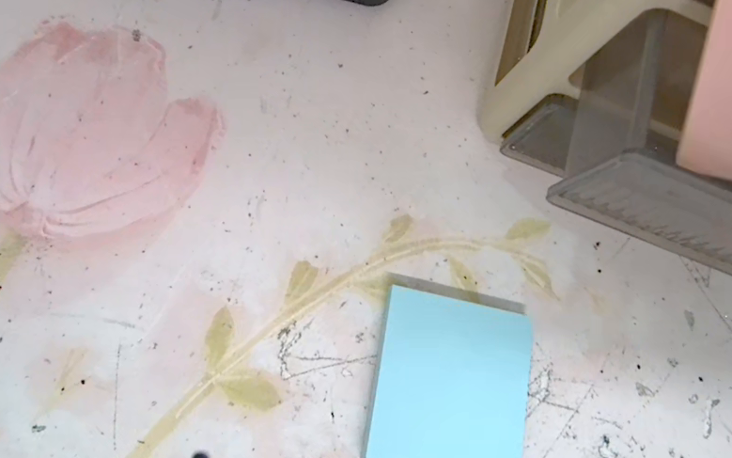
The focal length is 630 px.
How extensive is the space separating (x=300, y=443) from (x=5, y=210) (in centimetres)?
16.9

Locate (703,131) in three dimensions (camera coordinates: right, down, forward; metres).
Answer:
(0.115, -0.032, 0.207)

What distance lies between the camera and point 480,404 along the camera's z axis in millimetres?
320

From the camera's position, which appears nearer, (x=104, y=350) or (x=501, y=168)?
(x=104, y=350)

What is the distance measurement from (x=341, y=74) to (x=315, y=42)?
23mm

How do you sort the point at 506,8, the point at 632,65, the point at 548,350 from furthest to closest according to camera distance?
the point at 506,8 → the point at 548,350 → the point at 632,65

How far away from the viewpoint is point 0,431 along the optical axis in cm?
28.6

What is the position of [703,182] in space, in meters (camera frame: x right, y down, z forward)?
(0.124, -0.016, 0.225)

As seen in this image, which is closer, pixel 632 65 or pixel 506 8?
pixel 632 65

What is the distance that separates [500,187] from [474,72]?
6.6 cm

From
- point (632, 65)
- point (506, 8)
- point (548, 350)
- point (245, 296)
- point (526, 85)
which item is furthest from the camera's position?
point (506, 8)

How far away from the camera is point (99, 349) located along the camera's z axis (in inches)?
11.76

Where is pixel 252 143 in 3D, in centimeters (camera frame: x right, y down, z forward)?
(-5.8, -4.3, 33.0)

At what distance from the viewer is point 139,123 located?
320mm

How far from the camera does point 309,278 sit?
0.323 metres

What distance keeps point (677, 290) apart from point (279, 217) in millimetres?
231

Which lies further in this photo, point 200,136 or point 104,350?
point 200,136

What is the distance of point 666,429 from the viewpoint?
1.139 feet

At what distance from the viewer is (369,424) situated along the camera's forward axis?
309mm

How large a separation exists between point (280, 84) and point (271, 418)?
0.517ft

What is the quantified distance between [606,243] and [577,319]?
4.6 centimetres

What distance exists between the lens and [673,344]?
35.7 cm

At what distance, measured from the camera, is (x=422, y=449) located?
0.311m
